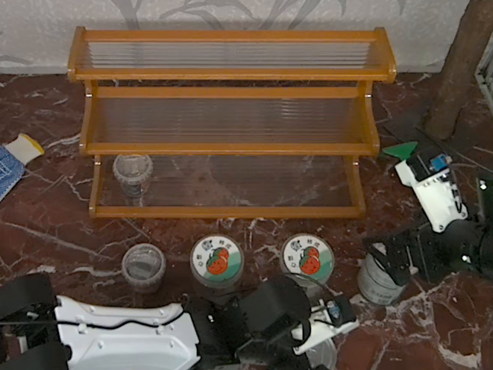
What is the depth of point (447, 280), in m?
0.92
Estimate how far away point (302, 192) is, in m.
1.03
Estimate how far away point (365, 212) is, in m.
0.97
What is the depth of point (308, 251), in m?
0.86
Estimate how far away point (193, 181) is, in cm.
105.3
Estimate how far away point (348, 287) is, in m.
0.91
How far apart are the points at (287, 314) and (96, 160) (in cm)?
51.4
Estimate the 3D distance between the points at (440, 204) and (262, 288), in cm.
22.9
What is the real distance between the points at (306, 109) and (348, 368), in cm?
52.5
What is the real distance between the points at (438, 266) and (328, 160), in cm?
45.6
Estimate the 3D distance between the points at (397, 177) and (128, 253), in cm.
44.6
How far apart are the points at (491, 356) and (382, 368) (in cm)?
17.3
